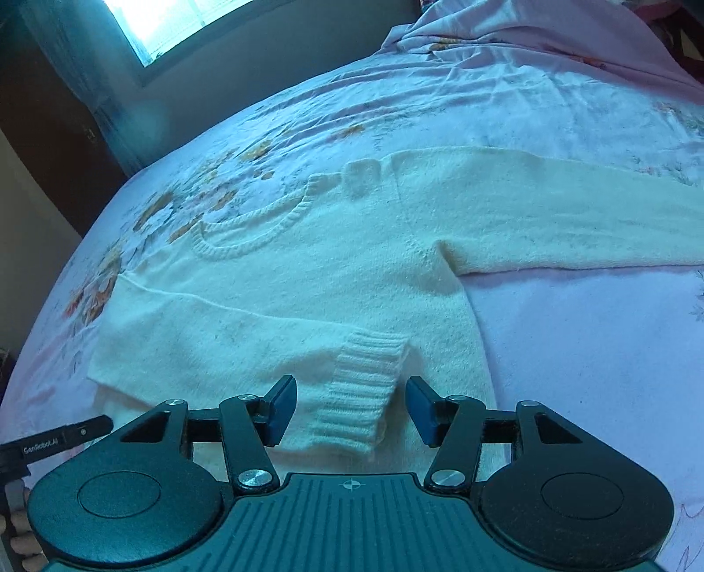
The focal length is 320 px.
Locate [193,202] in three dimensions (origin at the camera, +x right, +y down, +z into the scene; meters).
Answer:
(-0.265, -0.172, 0.492)

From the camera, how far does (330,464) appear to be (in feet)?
0.468

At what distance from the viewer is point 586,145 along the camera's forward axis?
0.243m

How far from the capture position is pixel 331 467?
0.142m

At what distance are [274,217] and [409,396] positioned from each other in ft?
0.903

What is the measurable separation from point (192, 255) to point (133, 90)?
6.362ft

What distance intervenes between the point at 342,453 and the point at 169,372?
177 mm

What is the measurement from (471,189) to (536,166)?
7.4 centimetres

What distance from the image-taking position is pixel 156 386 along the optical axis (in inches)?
9.30

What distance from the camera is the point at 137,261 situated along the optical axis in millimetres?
443

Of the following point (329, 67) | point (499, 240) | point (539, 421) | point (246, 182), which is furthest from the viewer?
point (329, 67)

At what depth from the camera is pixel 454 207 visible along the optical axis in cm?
24.5

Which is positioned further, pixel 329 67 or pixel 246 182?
pixel 329 67

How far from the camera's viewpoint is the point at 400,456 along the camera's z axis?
0.135 m

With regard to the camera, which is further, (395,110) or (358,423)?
(395,110)

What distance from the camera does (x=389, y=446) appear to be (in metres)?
0.139

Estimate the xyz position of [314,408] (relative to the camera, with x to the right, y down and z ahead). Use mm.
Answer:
(-18, 52, 158)

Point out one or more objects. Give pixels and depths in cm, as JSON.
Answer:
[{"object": "sweater", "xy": [308, 273], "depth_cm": 25.8}]
